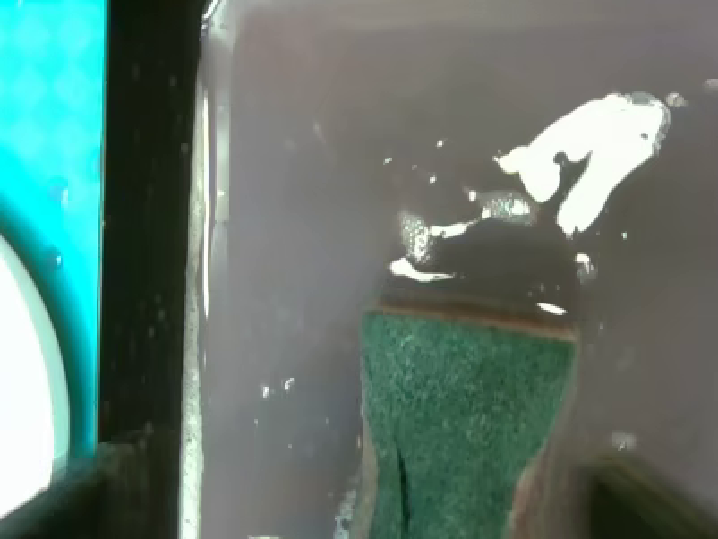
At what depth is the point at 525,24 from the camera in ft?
0.529

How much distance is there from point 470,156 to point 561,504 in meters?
0.102

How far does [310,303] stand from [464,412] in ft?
0.191

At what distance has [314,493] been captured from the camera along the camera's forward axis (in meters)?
0.180

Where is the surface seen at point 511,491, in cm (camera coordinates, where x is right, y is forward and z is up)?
(3.8, 14.7, -5.6)

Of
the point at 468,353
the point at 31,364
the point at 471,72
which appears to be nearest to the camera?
the point at 468,353

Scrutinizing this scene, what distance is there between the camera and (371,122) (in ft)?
0.564

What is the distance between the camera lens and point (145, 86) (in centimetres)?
16.1

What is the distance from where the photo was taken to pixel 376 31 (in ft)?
0.557

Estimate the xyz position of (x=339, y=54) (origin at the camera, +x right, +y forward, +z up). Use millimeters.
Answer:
(-6, 172, 64)

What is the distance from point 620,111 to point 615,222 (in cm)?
3.0

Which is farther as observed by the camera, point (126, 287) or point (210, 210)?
point (210, 210)

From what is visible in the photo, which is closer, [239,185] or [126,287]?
[126,287]

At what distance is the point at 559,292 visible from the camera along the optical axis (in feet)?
0.536

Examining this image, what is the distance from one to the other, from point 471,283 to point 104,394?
10.6 centimetres

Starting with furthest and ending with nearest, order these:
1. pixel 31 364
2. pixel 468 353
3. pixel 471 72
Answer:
pixel 31 364 > pixel 471 72 > pixel 468 353

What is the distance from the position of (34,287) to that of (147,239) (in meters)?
0.062

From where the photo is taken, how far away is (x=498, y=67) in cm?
16.4

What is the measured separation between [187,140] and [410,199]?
0.234 feet

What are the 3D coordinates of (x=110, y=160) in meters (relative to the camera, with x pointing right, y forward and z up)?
(-0.065, 0.151, 0.029)

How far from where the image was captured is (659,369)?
0.159 m

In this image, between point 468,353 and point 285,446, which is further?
point 285,446

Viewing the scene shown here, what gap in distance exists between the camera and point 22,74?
0.650 feet
